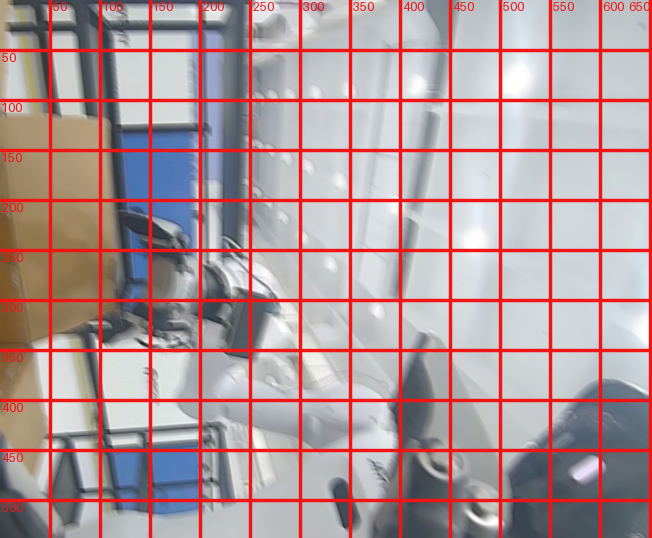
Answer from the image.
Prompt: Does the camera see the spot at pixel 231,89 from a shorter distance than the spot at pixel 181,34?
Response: yes

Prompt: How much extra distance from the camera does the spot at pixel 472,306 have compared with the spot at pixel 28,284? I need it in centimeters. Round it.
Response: 452 cm

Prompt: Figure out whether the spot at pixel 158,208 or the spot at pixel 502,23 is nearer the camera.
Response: the spot at pixel 158,208

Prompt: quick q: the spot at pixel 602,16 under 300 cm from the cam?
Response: no

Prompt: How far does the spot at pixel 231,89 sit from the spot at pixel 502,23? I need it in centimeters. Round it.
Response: 455 cm

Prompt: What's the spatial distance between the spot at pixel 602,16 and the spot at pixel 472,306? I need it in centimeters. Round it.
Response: 265 cm

